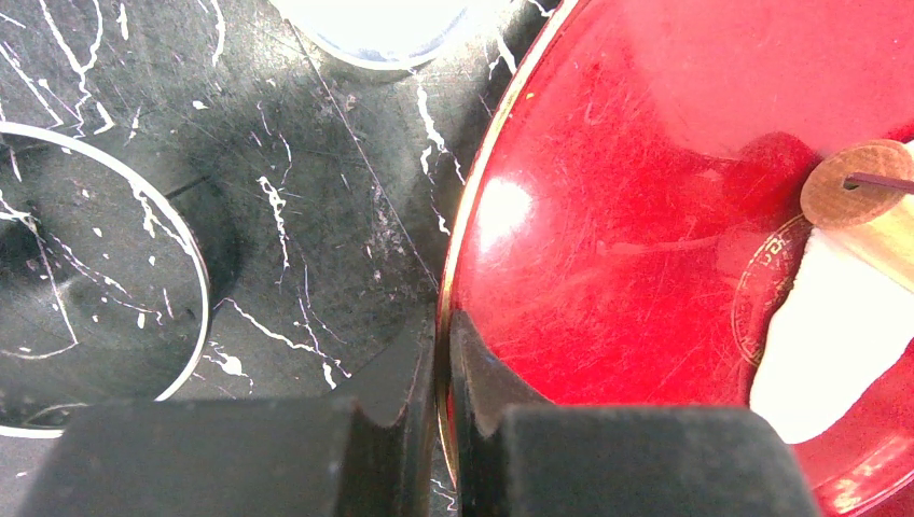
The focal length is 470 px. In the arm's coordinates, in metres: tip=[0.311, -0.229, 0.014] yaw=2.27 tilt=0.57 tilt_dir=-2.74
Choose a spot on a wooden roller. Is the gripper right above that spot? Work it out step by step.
Wooden roller: at (861, 214)
Spot straight below the gripper: (440, 316)
Offset right in the image ≈ 0.123 m
Offset up in the image ≈ 0.035 m
Image right, in the arm's axes = (cos(yaw), sin(yaw)) = (cos(2.27), sin(2.27)) = (-0.644, 0.765)
Image up, in the arm's axes = (-sin(yaw), cos(yaw)) = (-0.765, -0.644)
Move = offset right × image right + offset up × image up = 0.123 × (-0.644, 0.765) + 0.035 × (-0.765, -0.644) = (-0.106, 0.072) m
Target = tip + move = (0.311, -0.229) + (-0.106, 0.072) = (0.205, -0.157) m
Length of the move = √((-0.106)² + 0.072²) = 0.128 m
Lined up (within 0.02 m)? 0.128 ≥ 0.02, so no
